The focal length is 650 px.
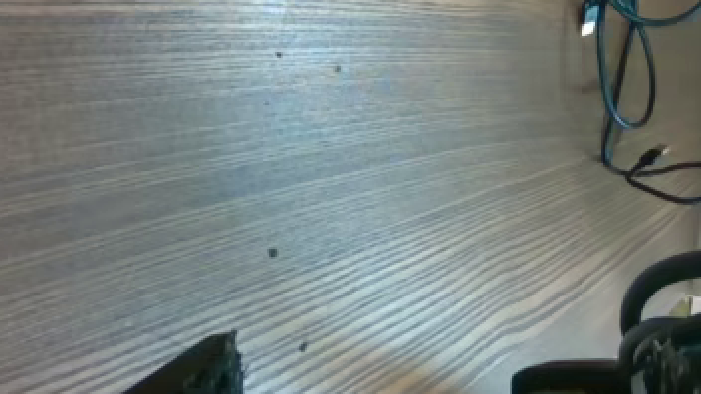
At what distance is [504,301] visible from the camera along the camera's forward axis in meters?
0.490

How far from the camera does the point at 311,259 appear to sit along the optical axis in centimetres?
33.4

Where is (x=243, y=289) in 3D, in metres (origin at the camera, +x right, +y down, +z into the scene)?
(-0.046, 0.041, 0.308)

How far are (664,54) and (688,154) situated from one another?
0.186 m

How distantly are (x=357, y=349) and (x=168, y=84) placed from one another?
7.42 inches

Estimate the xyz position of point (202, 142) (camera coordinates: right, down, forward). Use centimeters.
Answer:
(-5.9, -2.3, 27.4)

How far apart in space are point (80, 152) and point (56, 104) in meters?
0.019

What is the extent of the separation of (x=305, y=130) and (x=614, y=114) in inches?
13.92

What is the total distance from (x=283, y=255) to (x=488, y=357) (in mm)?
236

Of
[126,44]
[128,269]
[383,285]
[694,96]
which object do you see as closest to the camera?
[126,44]

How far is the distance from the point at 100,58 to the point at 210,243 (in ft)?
0.293

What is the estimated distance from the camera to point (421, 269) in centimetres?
40.3

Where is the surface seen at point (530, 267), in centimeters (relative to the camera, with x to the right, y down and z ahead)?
(14.5, 5.7, 50.9)

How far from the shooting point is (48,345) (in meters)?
0.251

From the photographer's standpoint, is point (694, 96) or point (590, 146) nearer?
point (590, 146)

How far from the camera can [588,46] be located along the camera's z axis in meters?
0.507

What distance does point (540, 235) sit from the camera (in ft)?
1.674

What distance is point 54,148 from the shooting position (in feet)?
0.773

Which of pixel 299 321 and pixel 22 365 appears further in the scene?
pixel 299 321

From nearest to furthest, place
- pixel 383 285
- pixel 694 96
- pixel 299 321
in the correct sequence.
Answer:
pixel 299 321, pixel 383 285, pixel 694 96

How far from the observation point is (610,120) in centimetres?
56.3

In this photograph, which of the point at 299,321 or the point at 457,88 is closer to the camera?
the point at 299,321

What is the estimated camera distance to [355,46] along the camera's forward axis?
323 mm
